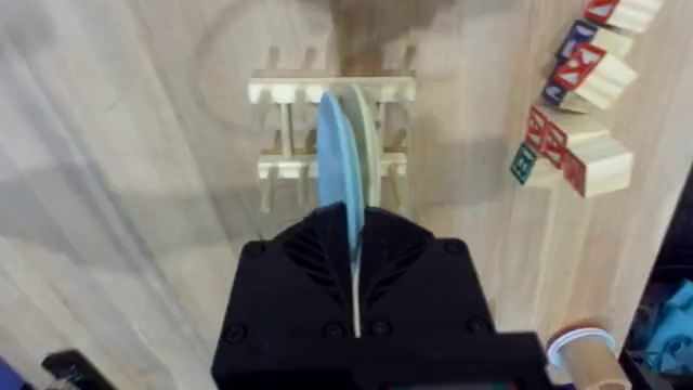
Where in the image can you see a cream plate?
(366, 141)

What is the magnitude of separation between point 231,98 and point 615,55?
0.937 feet

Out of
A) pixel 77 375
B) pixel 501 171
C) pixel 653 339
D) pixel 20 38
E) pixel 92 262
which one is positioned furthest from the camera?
pixel 653 339

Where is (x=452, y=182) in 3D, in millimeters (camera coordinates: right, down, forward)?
(94, -6, 370)

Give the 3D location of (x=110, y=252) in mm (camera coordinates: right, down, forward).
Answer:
(-238, 63, 391)

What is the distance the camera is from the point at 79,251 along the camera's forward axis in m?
0.389

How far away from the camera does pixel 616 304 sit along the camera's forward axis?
483 millimetres

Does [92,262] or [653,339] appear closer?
[92,262]

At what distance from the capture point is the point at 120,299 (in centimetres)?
42.7

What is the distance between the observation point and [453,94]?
32.2 centimetres

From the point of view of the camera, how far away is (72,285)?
41.3cm

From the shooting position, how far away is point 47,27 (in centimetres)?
27.9

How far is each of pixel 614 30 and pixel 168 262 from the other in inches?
17.10

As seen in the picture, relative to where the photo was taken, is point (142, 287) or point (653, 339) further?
point (653, 339)

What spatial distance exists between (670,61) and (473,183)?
180 mm

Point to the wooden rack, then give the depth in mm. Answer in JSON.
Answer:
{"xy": [287, 129], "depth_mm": 323}

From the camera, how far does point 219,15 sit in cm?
28.1

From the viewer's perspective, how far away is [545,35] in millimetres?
301

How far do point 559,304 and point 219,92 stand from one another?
0.446 m
